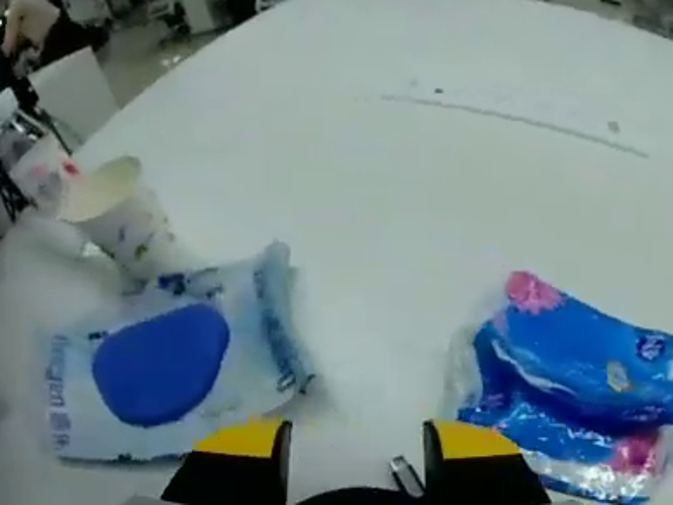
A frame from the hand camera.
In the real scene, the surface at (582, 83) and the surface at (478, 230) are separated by 32.3cm, point to point.
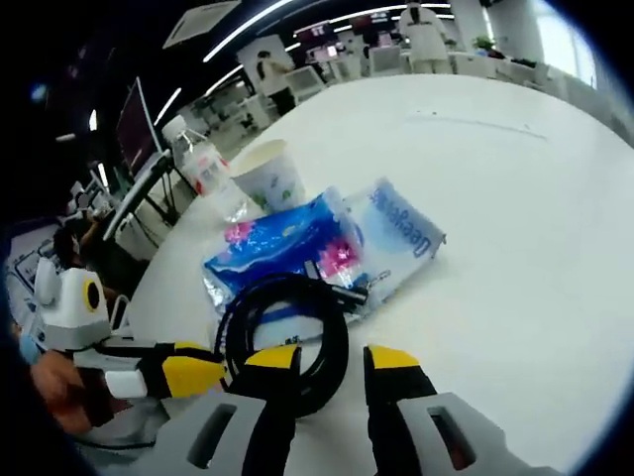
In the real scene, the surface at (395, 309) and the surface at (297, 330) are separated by 7.4cm, point to point.
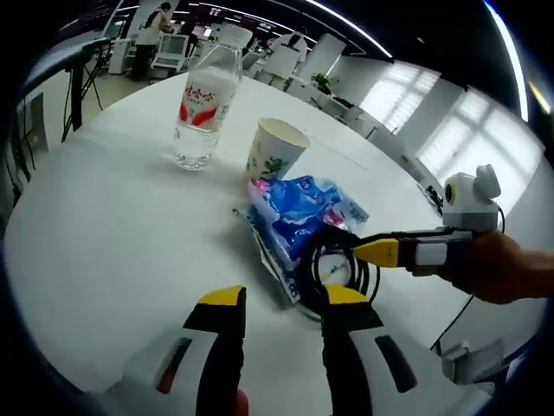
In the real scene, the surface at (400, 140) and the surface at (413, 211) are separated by 290.2cm, point to point.
